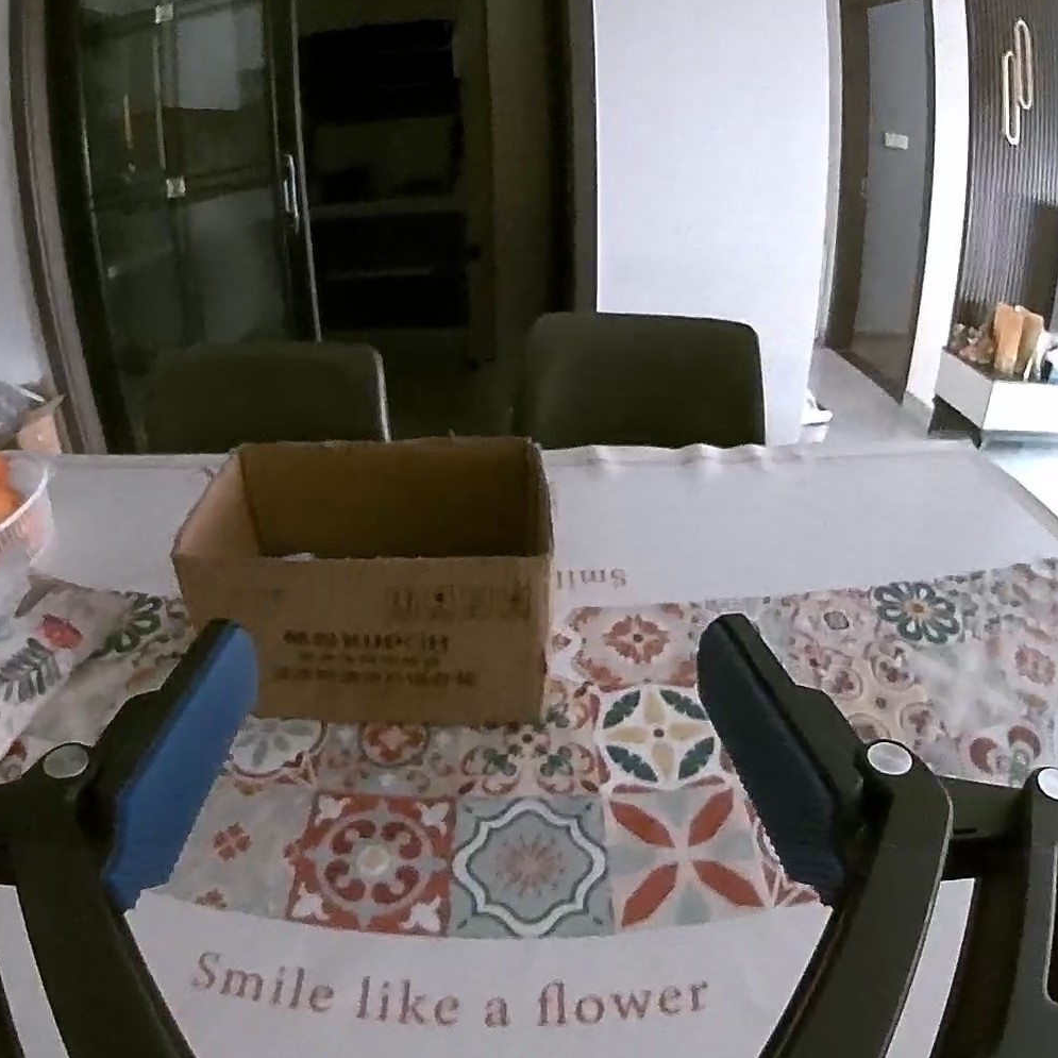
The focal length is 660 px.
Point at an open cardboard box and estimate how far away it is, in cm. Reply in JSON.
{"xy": [380, 610], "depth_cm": 37.1}
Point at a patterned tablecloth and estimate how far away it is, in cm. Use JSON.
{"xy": [529, 844], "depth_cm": 33.6}
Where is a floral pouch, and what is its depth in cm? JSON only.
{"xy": [29, 664], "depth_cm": 40.3}
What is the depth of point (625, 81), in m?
1.286
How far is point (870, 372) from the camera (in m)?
3.053
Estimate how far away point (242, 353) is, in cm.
85.8
